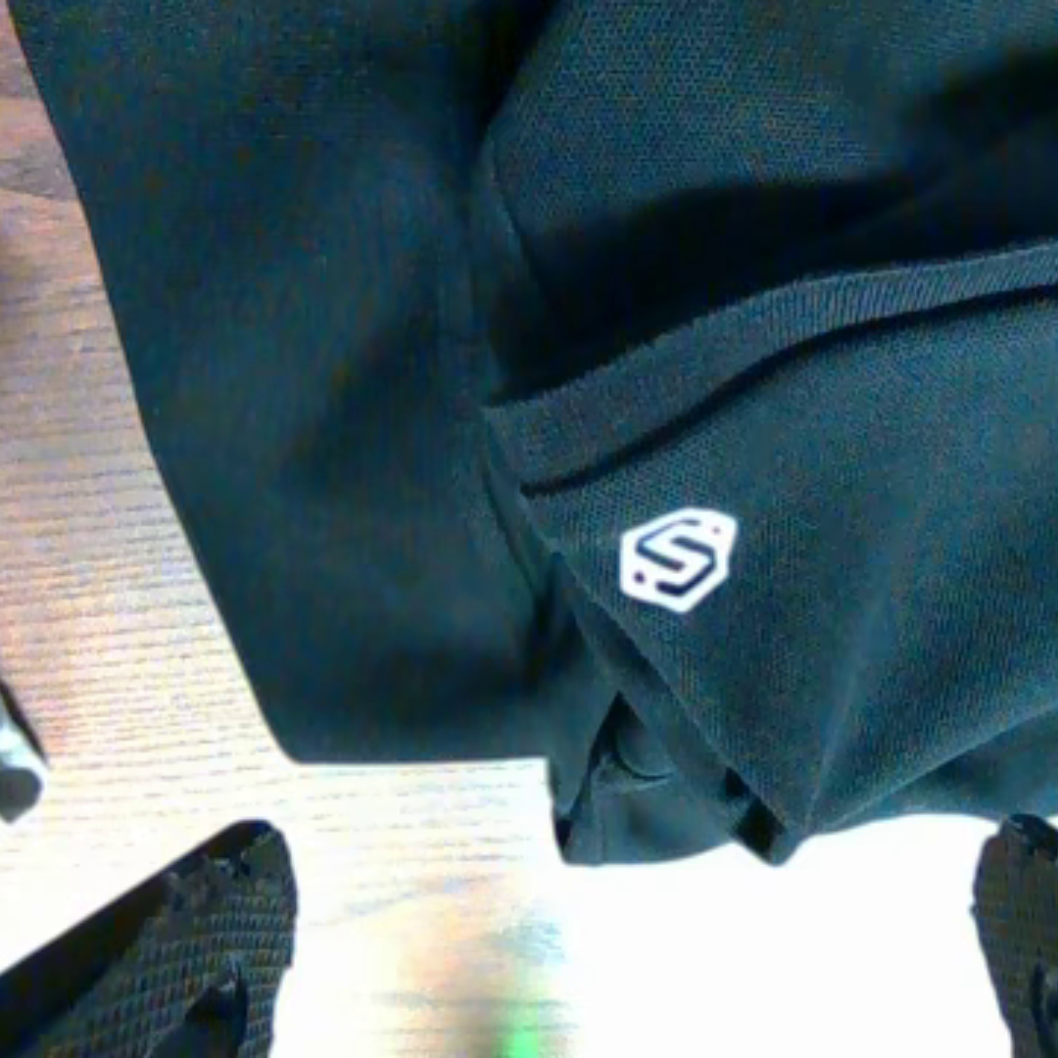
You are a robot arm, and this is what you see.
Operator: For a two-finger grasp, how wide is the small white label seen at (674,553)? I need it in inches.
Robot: 0.7in
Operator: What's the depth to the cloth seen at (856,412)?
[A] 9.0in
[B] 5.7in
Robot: B
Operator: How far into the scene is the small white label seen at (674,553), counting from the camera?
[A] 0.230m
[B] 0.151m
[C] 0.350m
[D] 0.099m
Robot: B
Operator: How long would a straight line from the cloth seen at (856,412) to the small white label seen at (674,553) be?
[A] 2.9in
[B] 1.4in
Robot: B
